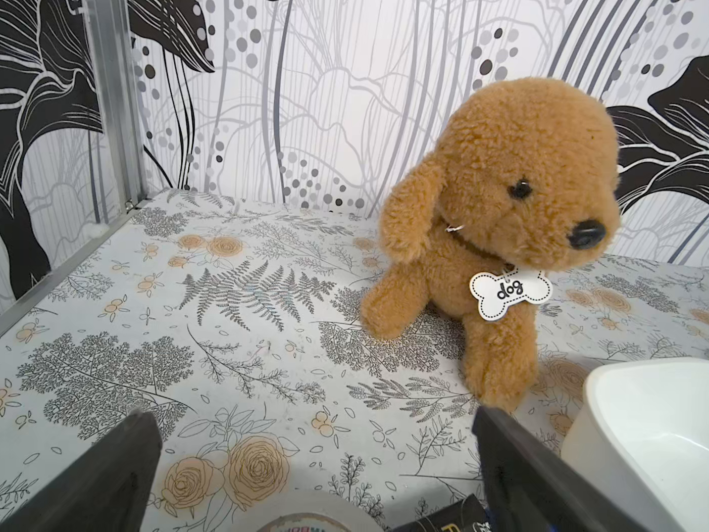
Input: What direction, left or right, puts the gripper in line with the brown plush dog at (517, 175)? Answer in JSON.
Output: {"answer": "right"}
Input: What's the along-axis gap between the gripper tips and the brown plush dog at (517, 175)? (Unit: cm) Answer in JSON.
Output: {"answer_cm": 14.7}
